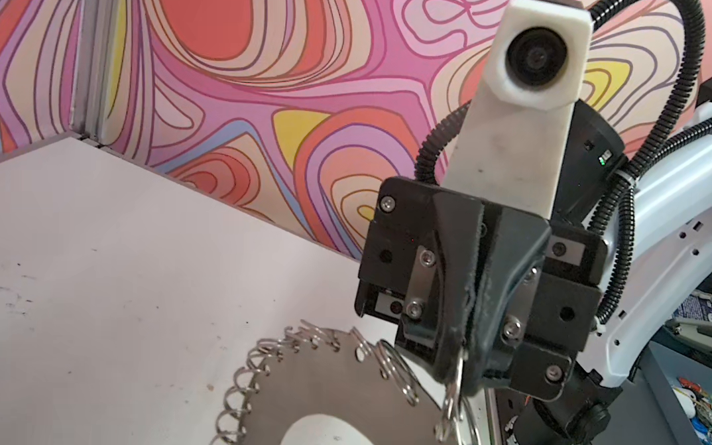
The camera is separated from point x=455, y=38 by 64.8 cm.
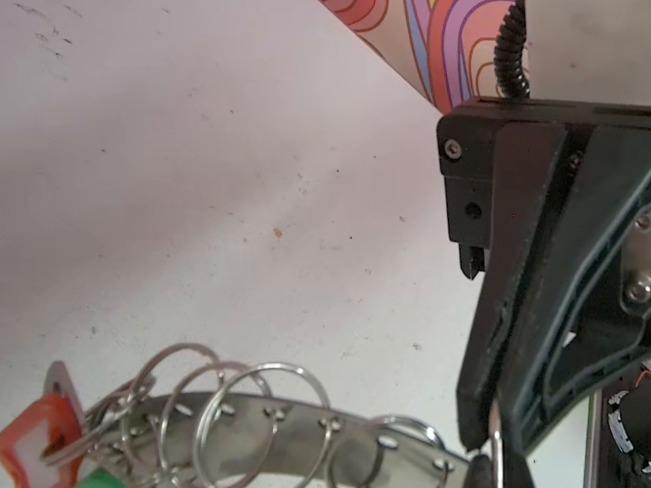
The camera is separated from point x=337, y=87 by 56.9 cm.
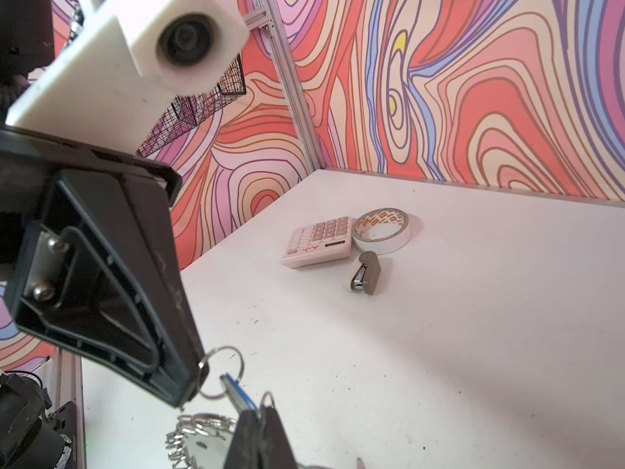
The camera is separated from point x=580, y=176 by 52.9 cm.
